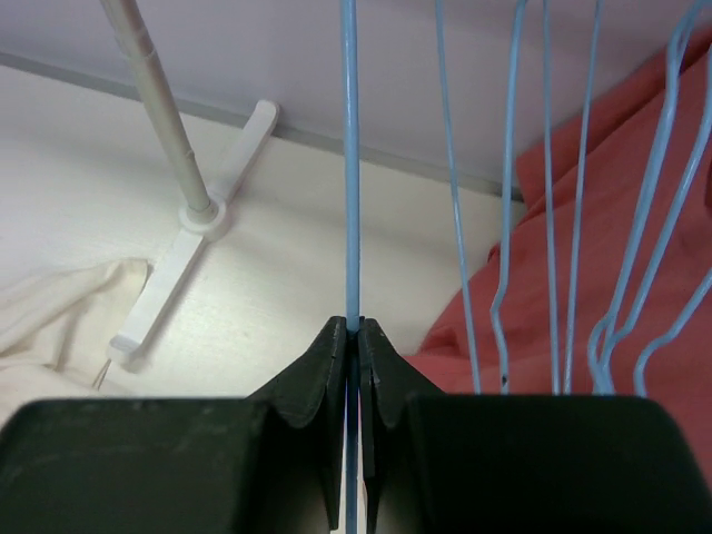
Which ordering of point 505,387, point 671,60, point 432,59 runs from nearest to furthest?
point 505,387 < point 671,60 < point 432,59

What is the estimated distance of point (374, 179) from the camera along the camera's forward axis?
586 mm

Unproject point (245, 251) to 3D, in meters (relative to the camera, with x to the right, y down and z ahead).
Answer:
(-0.129, -0.016, 0.529)

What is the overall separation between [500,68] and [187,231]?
1.274 feet

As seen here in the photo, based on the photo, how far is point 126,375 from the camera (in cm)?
46.2

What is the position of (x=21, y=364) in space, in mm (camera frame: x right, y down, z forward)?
(-344, 103, 451)

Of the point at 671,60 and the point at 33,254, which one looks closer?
the point at 671,60

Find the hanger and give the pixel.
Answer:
(353, 167)

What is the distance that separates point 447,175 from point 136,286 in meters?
0.42

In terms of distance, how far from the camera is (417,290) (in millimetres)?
527

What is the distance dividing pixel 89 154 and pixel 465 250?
502 millimetres

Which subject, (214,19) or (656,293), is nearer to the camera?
(656,293)

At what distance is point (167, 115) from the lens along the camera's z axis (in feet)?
1.16

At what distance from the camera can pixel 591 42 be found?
0.41m

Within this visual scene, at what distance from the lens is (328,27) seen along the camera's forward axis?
1.521 ft

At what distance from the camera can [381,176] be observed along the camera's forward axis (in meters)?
0.59

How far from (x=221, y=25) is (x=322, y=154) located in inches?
7.55

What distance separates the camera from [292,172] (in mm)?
579
